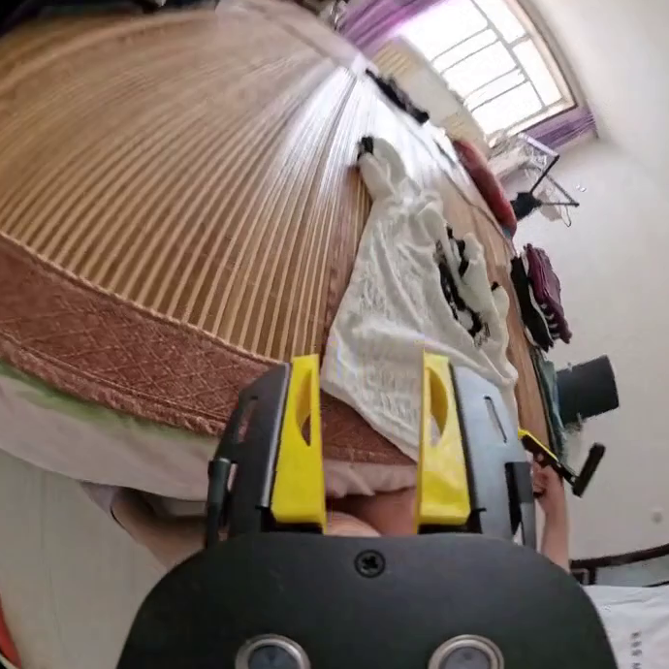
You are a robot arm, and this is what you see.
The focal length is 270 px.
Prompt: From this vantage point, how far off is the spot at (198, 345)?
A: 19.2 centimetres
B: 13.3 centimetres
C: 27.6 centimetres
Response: A

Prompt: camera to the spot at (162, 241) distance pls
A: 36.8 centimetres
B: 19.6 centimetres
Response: B

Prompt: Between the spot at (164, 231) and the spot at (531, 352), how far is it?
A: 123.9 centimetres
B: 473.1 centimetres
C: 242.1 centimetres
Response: A

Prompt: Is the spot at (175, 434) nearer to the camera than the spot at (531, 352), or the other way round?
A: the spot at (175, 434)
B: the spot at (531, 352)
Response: A

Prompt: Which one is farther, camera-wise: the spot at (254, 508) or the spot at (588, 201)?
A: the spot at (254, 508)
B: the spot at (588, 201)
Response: B

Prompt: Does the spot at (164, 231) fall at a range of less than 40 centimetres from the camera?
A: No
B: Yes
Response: B

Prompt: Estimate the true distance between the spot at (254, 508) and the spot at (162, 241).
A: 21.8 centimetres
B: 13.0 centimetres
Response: A

